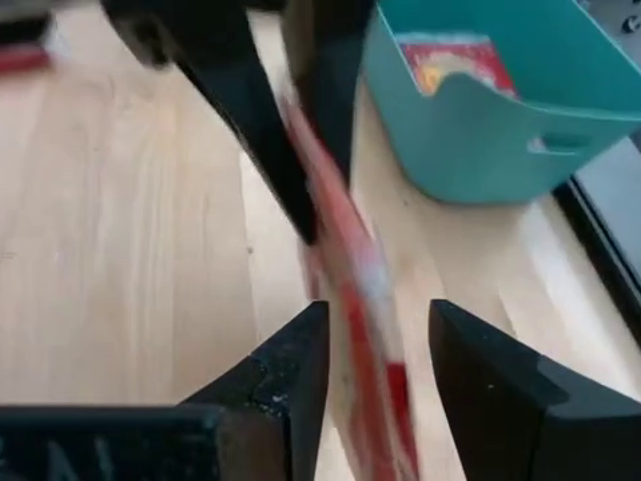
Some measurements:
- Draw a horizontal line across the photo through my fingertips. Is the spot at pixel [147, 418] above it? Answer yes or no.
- No.
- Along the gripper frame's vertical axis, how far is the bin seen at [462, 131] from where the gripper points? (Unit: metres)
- Move the gripper 0.022 metres up.
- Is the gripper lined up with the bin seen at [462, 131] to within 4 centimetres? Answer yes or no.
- No
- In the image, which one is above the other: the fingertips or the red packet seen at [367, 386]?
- In the image, the fingertips are above the red packet seen at [367, 386].
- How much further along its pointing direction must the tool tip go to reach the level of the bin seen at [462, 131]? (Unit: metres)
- 0.215 metres in the pointing direction.
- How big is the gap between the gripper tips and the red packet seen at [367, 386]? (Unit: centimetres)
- Around 1.7 centimetres, I'd say.
